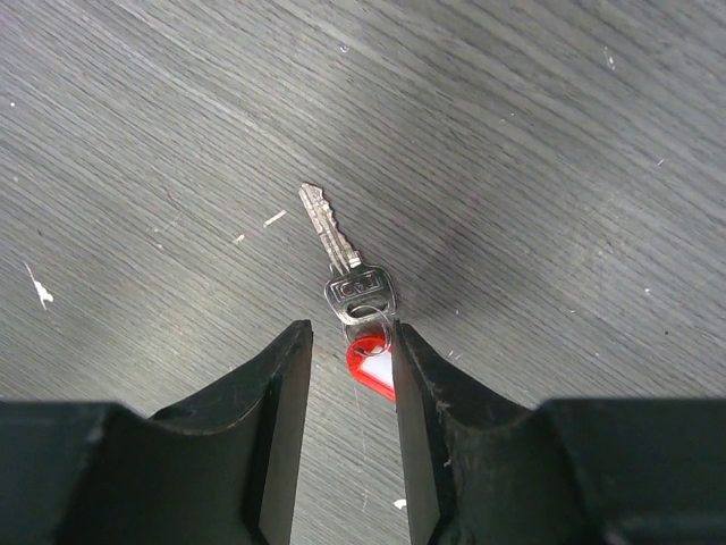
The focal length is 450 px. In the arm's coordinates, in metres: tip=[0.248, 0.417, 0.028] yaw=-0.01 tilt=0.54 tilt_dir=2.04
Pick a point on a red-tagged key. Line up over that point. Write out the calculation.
Red-tagged key: pixel (361, 296)
Where the gripper would land: (359, 315)
Offset right in the image ≈ 0.001 m
Offset up in the image ≈ 0.008 m
Image right, in the arm's axes = (cos(yaw), sin(yaw)) = (cos(-0.01), sin(-0.01)) = (1.000, -0.010)
Image up, in the arm's axes = (-sin(yaw), cos(yaw)) = (0.010, 1.000)
Move = offset right · image right + offset up · image up = 0.001 · (1.000, -0.010) + 0.008 · (0.010, 1.000) = (0.001, 0.008) m
Target = tip + move = (0.248, 0.417) + (0.001, 0.008) = (0.249, 0.425) m
Distance to move = √(0.001² + 0.008²) = 0.008 m
Lined up before the move (within 0.02 m)? 0.008 < 0.02, so yes
